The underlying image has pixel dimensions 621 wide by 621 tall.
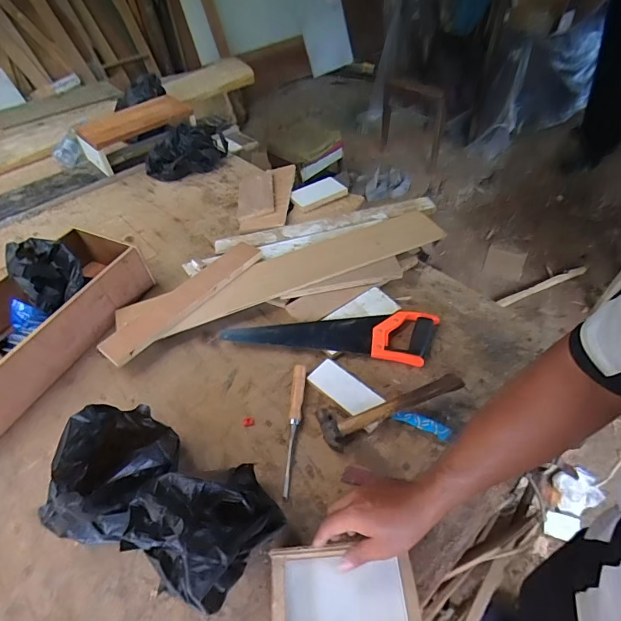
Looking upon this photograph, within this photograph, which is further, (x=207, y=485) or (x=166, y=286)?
(x=166, y=286)

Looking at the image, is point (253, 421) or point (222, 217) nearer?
point (253, 421)

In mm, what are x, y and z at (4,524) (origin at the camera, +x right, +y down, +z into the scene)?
(-482, 337, 625)

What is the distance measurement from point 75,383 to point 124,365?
101 millimetres

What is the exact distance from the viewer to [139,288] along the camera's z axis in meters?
0.93

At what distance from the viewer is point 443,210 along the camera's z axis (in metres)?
2.39

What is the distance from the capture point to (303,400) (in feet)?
2.38

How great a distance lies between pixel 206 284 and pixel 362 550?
624mm

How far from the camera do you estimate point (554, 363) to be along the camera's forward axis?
41.5 centimetres

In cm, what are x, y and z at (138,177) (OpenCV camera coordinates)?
(-57.8, -44.8, 133.2)

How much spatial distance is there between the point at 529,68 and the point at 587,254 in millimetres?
1183

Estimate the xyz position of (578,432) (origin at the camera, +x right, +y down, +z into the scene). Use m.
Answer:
(0.284, 0.129, 0.419)

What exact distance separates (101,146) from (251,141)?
541 mm

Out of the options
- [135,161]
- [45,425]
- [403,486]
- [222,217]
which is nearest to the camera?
[403,486]

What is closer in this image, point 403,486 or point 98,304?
point 403,486

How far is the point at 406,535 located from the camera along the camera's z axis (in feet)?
1.51

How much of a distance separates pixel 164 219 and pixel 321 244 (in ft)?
1.68

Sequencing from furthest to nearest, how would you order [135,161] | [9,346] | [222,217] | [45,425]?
[135,161], [222,217], [9,346], [45,425]

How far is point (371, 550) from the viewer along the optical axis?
0.47 metres

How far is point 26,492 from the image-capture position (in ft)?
2.15

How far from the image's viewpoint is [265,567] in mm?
559

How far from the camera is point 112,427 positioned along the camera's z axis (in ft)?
2.07

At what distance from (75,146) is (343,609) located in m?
1.58
